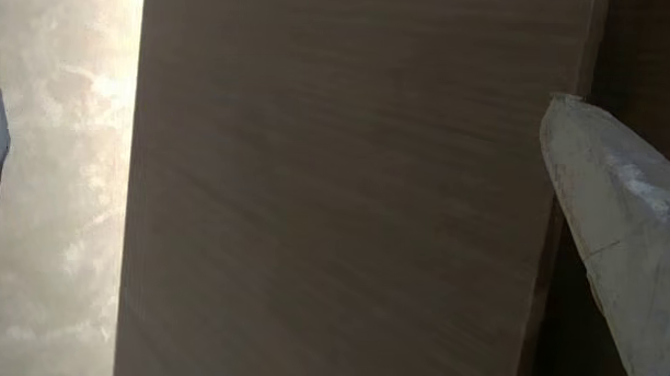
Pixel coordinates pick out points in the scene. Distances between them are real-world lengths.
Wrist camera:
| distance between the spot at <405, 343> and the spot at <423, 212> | 4 centimeters. |
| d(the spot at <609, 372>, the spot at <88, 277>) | 51 centimeters. |
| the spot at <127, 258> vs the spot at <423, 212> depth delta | 18 centimeters. |
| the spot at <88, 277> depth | 59 centimeters. |
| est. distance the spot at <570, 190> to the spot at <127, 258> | 31 centimeters. |
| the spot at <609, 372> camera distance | 16 centimeters. |
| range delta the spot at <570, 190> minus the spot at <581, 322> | -5 centimeters. |
